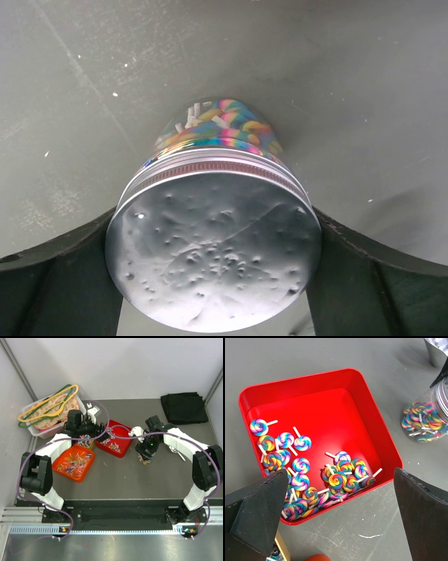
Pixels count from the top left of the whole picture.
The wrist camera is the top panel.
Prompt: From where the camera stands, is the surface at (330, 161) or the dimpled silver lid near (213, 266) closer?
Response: The dimpled silver lid near (213, 266)

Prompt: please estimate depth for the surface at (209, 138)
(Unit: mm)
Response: Roughly 117 mm

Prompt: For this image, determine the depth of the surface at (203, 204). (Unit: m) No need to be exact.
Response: Roughly 0.09 m

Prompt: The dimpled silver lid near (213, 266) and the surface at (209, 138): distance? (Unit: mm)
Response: Roughly 52 mm

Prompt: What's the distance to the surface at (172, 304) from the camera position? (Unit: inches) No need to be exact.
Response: Roughly 5 in

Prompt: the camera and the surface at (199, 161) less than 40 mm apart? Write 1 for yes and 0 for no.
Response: 0

